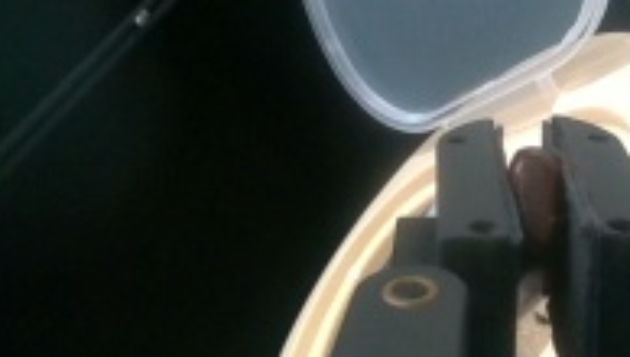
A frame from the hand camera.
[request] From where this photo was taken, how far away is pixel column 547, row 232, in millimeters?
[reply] 91 millimeters
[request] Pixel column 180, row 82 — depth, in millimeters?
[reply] 1373 millimeters
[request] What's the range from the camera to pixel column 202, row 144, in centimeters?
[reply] 138.5 centimeters
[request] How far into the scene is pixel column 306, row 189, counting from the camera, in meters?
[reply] 1.462 meters
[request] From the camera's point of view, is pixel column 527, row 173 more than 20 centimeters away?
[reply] Nope
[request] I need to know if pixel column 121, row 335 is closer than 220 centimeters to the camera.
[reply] Yep
